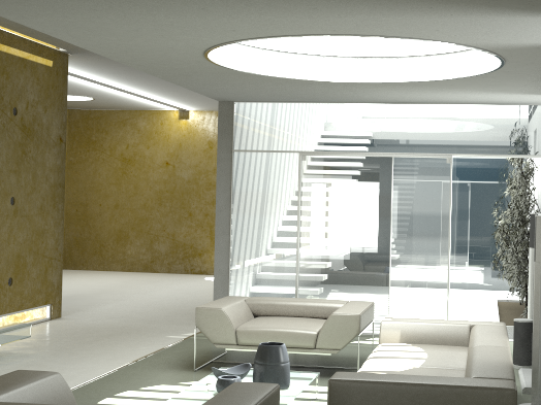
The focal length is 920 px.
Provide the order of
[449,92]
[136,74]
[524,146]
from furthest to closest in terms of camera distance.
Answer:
[136,74] → [524,146] → [449,92]

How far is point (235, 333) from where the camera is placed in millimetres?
8116

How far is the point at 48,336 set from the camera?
10147mm

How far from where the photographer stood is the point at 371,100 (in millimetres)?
10364

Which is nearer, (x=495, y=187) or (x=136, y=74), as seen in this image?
(x=136, y=74)

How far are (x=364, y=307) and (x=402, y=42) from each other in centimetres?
242

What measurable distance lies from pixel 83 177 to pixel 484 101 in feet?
36.0

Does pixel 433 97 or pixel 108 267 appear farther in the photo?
pixel 108 267

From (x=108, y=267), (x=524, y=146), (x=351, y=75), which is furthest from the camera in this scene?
(x=108, y=267)

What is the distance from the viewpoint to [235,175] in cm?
1096

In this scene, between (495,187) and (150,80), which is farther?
(495,187)

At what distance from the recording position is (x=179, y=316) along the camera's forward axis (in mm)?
11939

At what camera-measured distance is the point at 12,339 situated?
28.4 ft

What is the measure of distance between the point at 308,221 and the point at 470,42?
181 inches

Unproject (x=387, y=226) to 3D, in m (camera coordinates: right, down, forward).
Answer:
(1.35, 0.27, 10.50)

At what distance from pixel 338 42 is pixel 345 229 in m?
2.97

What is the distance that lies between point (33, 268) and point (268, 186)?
9.54ft

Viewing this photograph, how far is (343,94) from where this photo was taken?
32.4 feet

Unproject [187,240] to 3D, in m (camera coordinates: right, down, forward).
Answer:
(-1.65, 0.76, 18.60)

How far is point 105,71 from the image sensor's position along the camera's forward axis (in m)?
13.2

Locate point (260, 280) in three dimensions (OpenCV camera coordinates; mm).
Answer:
(-110, 927, 10890)

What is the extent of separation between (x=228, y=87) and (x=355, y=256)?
99.2 inches

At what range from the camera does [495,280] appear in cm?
1620
